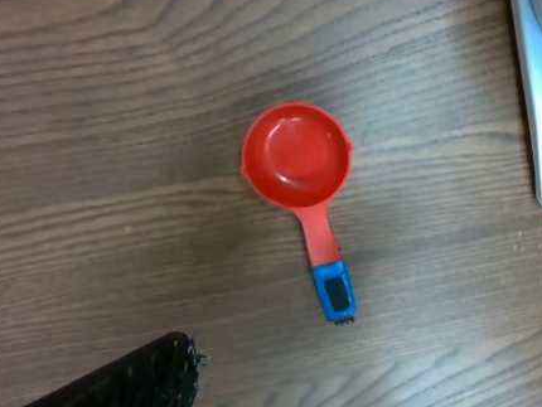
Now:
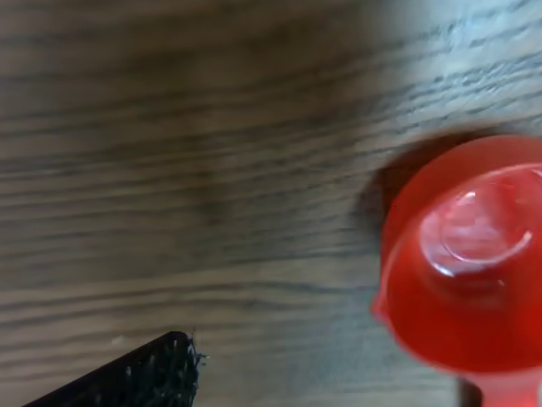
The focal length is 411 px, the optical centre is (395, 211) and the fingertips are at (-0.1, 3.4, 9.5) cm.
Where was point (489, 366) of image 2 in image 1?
[303, 204]
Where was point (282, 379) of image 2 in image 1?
[214, 249]
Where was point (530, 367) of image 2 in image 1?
[321, 200]
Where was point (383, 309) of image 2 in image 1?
[246, 168]
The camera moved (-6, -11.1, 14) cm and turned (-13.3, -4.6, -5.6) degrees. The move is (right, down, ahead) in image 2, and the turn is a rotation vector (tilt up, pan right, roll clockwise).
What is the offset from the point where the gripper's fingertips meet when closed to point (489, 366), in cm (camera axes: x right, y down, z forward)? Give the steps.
In image 1: (303, 204)
Lens distortion: small
Corrected for the turn = (303, 204) rotated by (13.3, 4.6, 5.6) degrees = (341, 100)
Disparity in y = 100 - 366 = -266 px
Pixels from centre = 100 - 211 = -111 px
Depth = (focal length * move down - pixels from centre * move ahead) / disparity = (411 * (-11.1) - (-111) * 14) / (-266) = (-4562.1 - (-1554)) / (-266) = -3008.1 / (-266) = 11.3 cm
Right of the camera = (x - centre x) * depth / focal length = (489 - 395) * 11.3 / 411 = 2.6 cm
Down from the camera = (y - centre y) * depth / focal length = (366 - 211) * 11.3 / 411 = 4.3 cm
Offset = (right, down, depth) - fingertips = (2.6, 4.3, 11.3) - (-0.1, 3.4, 9.5) = (2.7, 0.9, 1.8) cm
Is that point where the fingertips would close? maybe
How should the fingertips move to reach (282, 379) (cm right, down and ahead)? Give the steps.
In image 1: (214, 249)
Lens distortion: small
Corrected for the turn = (214, 249) rotated by (13.3, 4.6, 5.6) degrees = (252, 138)
Disparity in y = 138 - 379 = -241 px
Pixels from centre = 138 - 211 = -73 px
Depth = (focal length * move down - pixels from centre * move ahead) / disparity = (411 * (-11.1) - (-73) * 14) / (-241) = (-4562.1 - (-1022)) / (-241) = -3540.1 / (-241) = 14.7 cm
Right of the camera = (x - centre x) * depth / focal length = (282 - 395) * 14.7 / 411 = -4.0 cm
Down from the camera = (y - centre y) * depth / focal length = (379 - 211) * 14.7 / 411 = 6.0 cm
Offset = (right, down, depth) - fingertips = (-4.0, 6.0, 14.7) - (-0.1, 3.4, 9.5) = (-3.9, 2.6, 5.2) cm
Is that point where the fingertips would close? no
